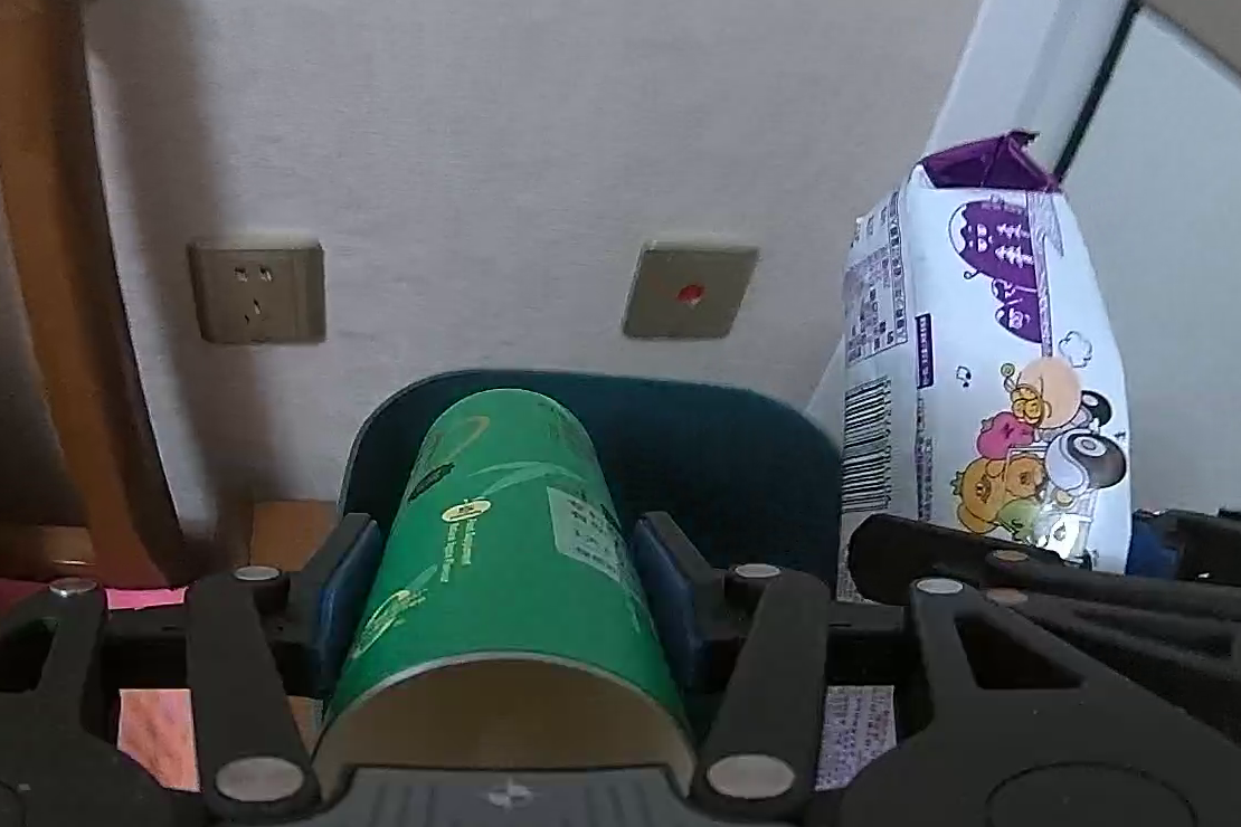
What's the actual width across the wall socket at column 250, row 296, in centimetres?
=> Around 7.9 cm.
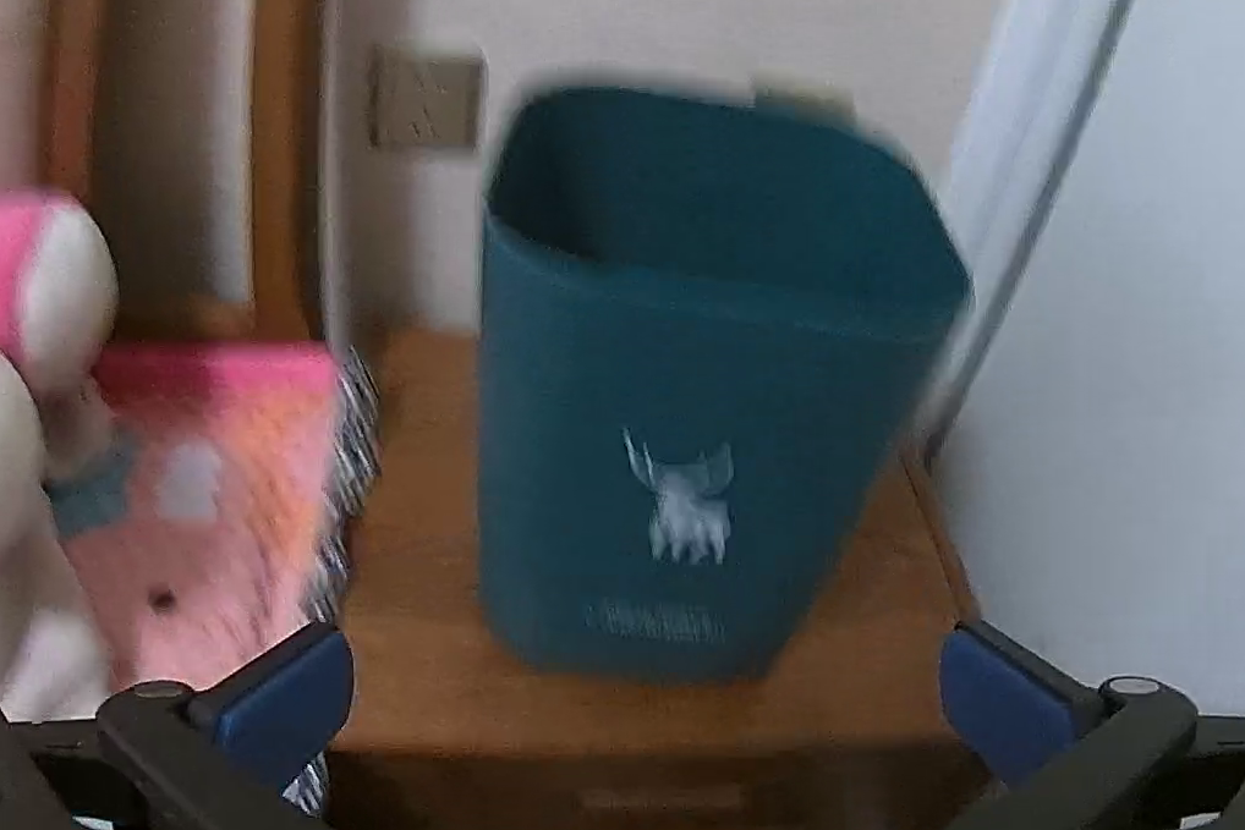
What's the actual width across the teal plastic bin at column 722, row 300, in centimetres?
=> Around 18.5 cm.
